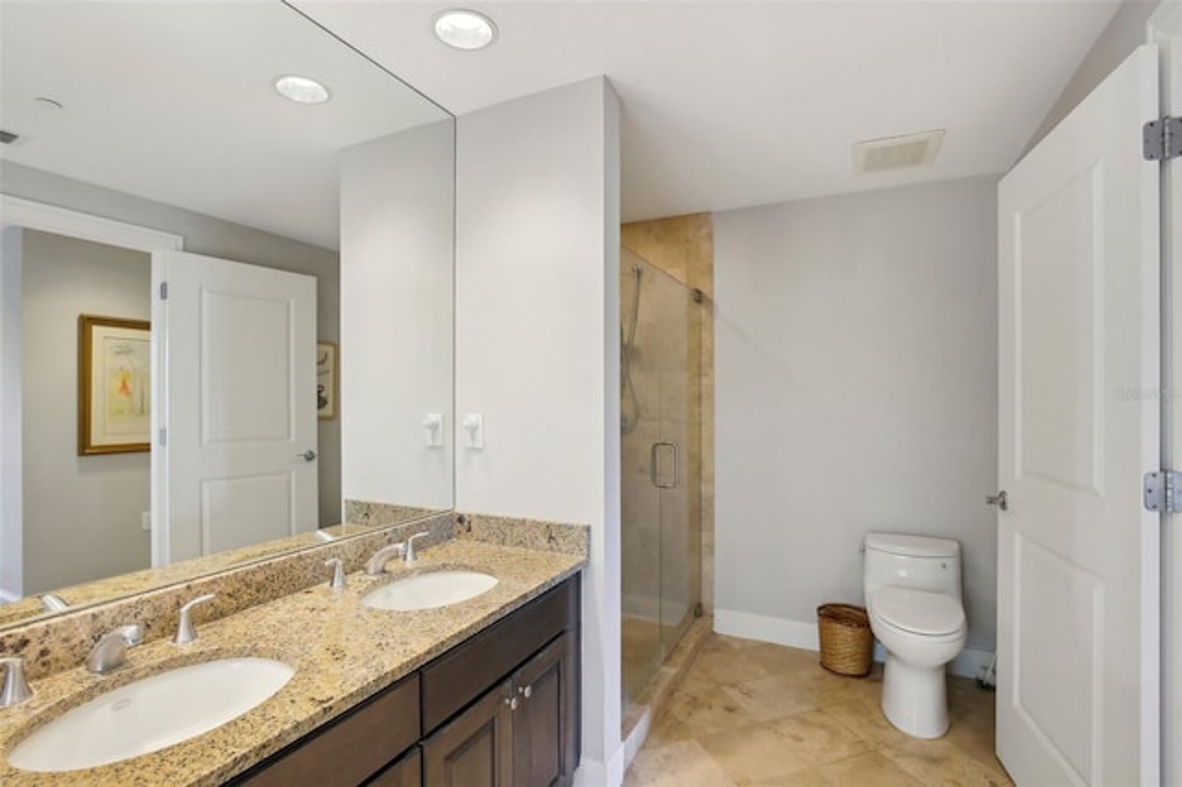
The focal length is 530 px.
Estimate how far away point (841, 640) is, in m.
2.574
